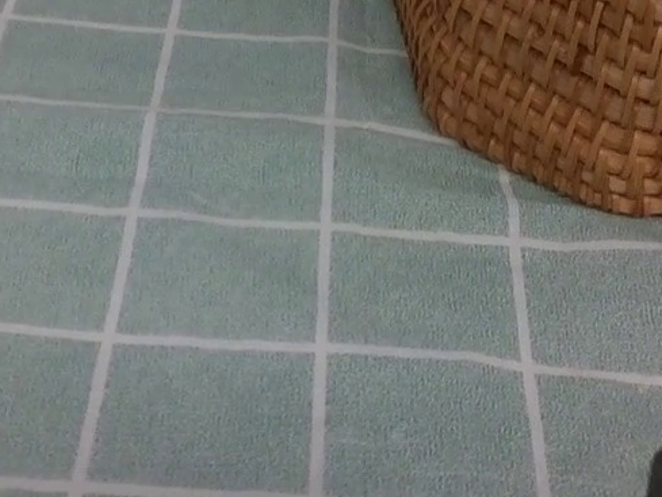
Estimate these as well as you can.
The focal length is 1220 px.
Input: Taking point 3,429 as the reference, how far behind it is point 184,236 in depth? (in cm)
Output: 4 centimetres
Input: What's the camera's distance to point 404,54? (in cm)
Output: 36 centimetres
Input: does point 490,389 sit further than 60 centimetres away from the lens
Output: No
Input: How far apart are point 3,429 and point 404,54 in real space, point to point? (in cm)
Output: 17 centimetres
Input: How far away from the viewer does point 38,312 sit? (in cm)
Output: 28 centimetres
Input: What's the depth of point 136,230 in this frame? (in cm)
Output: 30 centimetres
